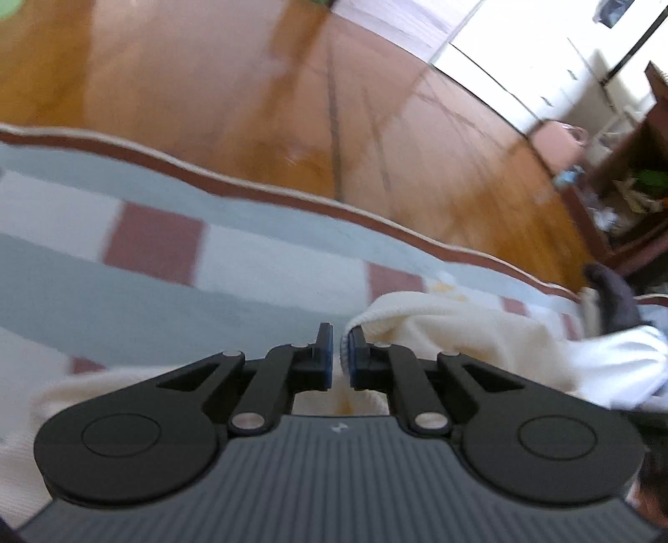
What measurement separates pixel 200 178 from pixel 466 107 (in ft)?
3.044

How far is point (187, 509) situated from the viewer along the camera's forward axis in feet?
0.117

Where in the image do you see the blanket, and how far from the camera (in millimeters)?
[250, 267], 216 millimeters

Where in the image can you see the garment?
(459,334)

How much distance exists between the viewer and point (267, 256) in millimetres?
228

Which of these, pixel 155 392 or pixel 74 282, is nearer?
pixel 155 392

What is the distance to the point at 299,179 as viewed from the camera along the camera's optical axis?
289 millimetres

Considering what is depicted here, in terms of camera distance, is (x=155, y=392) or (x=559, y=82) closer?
(x=155, y=392)

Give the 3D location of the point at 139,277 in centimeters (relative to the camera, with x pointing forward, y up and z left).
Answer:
(17.1, -0.6, 12.4)

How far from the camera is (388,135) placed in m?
0.429

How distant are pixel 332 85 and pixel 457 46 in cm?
90.1

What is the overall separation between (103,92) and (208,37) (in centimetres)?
22.9

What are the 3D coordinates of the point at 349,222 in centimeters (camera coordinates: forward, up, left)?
(28.9, 4.3, -1.2)

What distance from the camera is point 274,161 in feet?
0.934

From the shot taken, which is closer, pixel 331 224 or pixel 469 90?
pixel 331 224

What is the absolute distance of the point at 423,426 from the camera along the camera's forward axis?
0.058 meters

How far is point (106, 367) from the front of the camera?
13.5 cm

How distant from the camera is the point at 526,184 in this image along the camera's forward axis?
74.5cm

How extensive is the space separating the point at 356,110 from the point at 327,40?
0.321 metres
